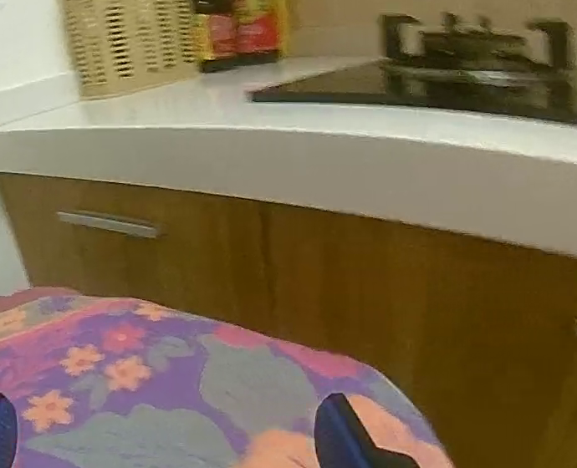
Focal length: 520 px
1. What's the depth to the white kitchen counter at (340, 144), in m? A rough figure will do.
Approx. 0.30m.
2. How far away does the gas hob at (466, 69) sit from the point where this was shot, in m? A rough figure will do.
Approx. 0.47m.
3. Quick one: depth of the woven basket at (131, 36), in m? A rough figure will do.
Approx. 0.62m.
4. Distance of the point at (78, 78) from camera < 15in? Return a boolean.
False
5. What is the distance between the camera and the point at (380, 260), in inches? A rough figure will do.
Approx. 13in.
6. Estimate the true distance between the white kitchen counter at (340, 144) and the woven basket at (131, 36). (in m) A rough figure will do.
Approx. 0.44m.
